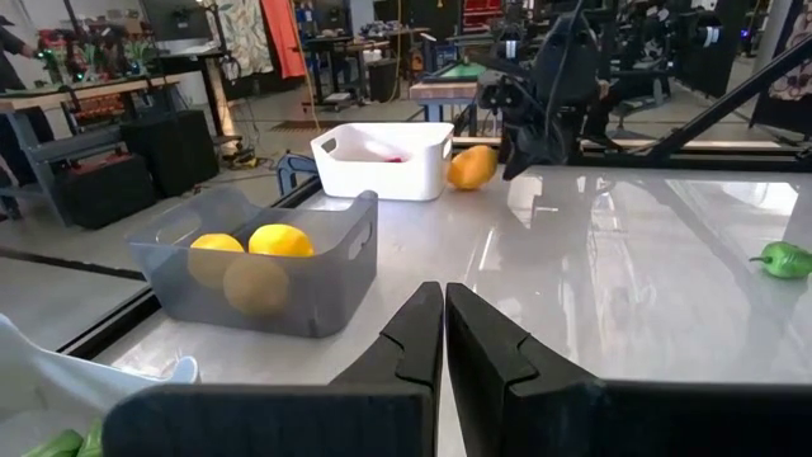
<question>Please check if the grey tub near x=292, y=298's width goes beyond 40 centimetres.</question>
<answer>no</answer>
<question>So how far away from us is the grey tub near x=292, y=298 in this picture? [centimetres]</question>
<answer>31.9 centimetres</answer>
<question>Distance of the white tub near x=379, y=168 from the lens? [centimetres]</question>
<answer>55.6 centimetres</answer>
